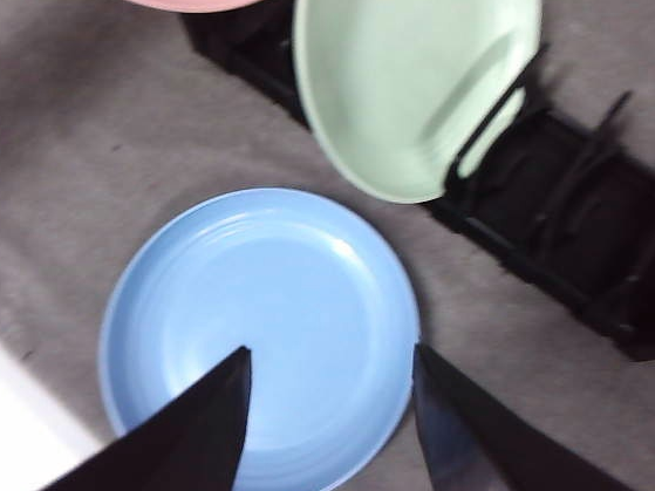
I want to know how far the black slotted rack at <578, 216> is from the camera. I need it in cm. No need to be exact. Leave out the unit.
36

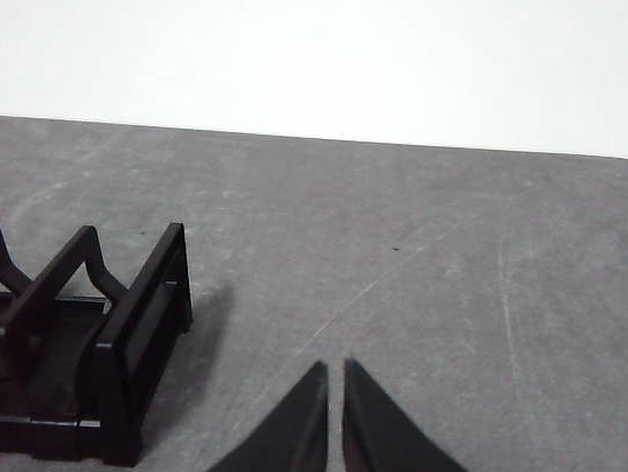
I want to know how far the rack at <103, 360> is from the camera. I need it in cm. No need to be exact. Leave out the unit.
23

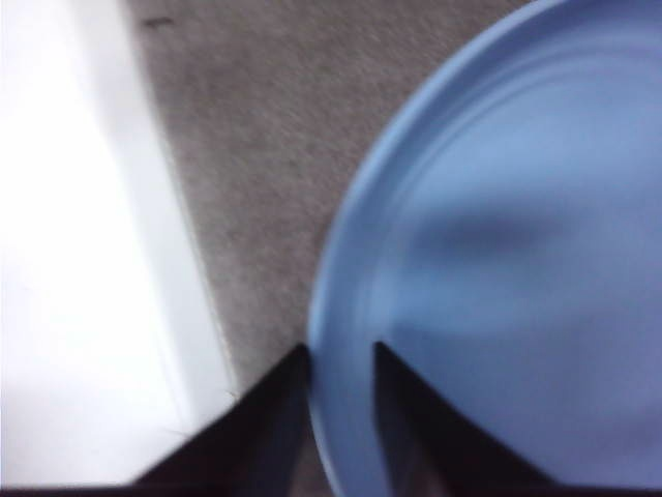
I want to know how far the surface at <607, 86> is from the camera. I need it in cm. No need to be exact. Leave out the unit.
13

